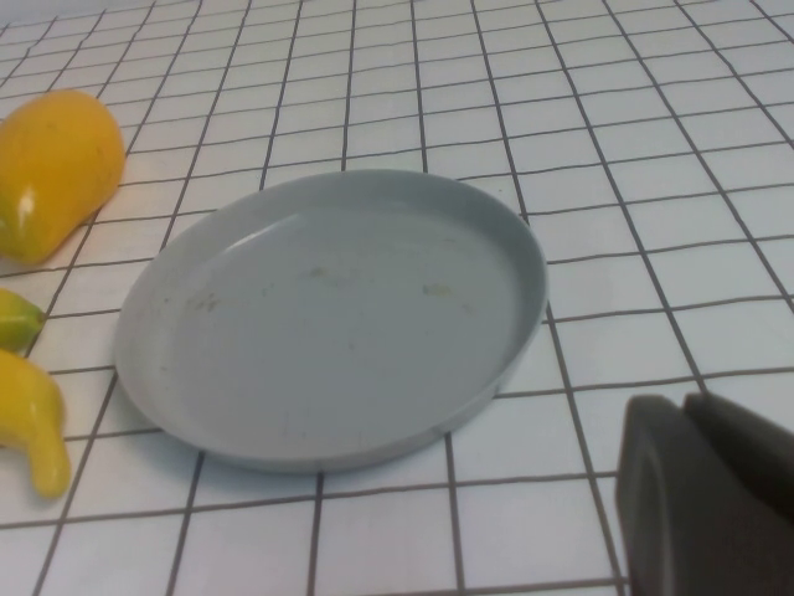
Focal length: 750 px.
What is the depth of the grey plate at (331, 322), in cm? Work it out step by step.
Real size ≈ 19.7 cm
Edge pixels: (116, 355), (546, 288)
Size in pixels = √((546 − 116)² + (355 − 288)²) = 435 px
Depth = focal length × real size ÷ size in pixels = 750 × 19.7 ÷ 435 = 34.0 cm
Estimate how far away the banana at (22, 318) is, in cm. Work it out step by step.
Real size ≈ 2.5 cm
Edge pixels: (22, 298), (22, 348)
Size in pixels = 348 − 298 = 50 px
Depth = focal length × real size ÷ size in pixels = 750 × 2.5 ÷ 50 = 37.5 cm
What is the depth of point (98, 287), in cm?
41.9
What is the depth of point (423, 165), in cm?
47.7
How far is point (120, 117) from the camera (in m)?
0.586
